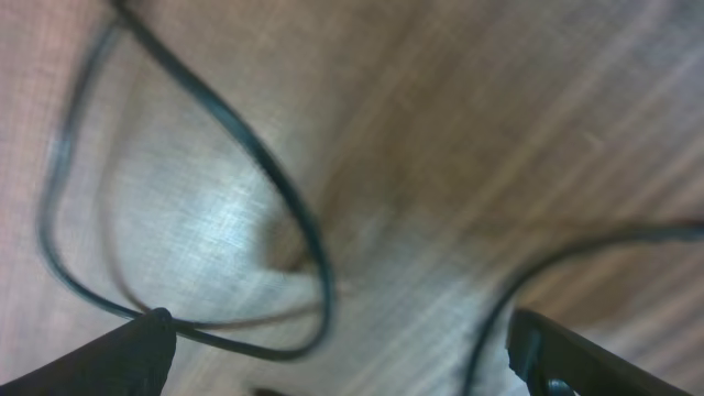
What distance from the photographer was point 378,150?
9.5 cm

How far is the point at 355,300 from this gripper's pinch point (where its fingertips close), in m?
0.017

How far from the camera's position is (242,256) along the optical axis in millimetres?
119

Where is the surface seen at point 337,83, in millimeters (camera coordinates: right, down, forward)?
(-3, -30, 92)

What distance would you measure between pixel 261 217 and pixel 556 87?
3.40 inches

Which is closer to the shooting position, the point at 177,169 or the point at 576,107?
the point at 576,107

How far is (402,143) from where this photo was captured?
0.092 metres

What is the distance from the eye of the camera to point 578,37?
0.245 feet

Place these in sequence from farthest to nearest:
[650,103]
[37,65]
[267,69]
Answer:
[37,65] > [267,69] > [650,103]

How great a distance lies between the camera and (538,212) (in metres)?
0.088

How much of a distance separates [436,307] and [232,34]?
0.314 feet

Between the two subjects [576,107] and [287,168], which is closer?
[576,107]

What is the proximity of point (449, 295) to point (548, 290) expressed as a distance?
0.084ft

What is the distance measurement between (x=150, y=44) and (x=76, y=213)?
3.00 inches

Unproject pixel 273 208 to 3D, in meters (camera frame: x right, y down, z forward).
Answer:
(-0.023, 0.003, 0.110)

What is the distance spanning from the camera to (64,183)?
132 millimetres

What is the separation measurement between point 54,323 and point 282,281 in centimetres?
12.7

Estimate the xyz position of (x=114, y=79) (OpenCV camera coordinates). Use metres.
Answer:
(-0.074, -0.037, 0.111)

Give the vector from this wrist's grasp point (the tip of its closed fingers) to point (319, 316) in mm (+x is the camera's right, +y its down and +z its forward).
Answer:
(-9, 4, 23)

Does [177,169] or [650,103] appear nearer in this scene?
[650,103]

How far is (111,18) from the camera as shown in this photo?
0.344 ft

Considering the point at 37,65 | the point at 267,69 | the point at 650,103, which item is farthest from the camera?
the point at 37,65

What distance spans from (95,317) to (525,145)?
0.586 ft

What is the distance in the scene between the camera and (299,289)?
117mm

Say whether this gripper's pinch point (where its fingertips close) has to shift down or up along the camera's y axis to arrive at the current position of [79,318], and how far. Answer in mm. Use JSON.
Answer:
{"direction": "down", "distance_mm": 19}

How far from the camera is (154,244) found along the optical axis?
0.423 feet

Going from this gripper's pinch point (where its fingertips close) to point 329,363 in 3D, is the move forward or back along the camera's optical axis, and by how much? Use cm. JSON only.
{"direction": "forward", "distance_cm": 2.8}
